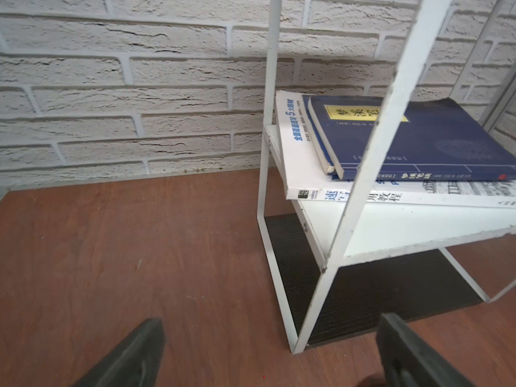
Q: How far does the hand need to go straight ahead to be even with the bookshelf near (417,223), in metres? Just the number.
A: 0.101
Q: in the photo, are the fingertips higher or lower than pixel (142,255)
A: lower
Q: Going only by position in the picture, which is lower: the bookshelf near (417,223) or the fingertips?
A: the fingertips
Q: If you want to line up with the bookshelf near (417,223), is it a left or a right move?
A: right
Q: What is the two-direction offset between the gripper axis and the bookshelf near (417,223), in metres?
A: right by 0.119 / down by 0.027
